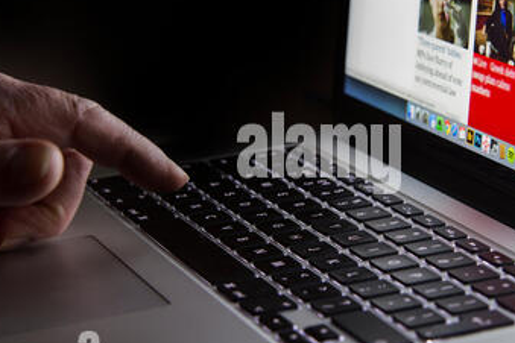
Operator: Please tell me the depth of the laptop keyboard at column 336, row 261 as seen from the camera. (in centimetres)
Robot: 73.8 centimetres
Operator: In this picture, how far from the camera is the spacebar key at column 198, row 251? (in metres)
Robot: 0.755 metres
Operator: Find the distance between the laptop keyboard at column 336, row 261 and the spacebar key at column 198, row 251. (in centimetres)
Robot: 6.3 centimetres
